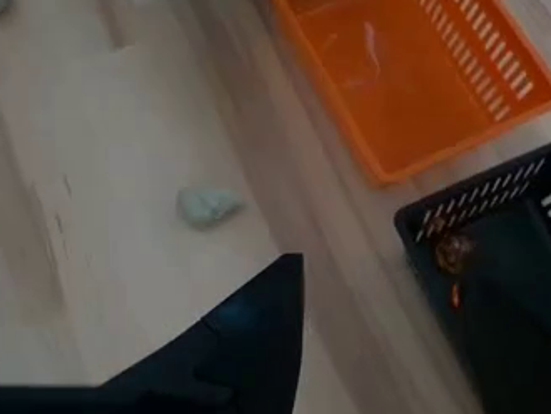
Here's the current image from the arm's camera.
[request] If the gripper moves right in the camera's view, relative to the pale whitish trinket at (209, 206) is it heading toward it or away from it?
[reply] away from it
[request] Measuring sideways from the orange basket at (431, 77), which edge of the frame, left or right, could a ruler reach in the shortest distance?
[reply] right
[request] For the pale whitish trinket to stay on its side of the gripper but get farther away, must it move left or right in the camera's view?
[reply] left
